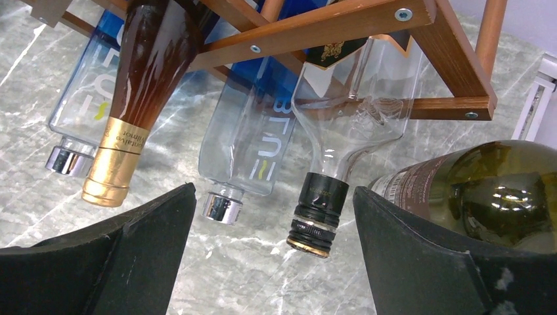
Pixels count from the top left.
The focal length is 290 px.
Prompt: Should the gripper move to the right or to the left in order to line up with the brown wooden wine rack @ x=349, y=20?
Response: right

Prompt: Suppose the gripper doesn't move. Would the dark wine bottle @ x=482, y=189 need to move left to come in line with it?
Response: Yep.

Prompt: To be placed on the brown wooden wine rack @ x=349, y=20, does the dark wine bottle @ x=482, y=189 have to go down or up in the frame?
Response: up

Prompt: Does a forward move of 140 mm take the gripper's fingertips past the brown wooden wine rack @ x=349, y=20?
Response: Yep.

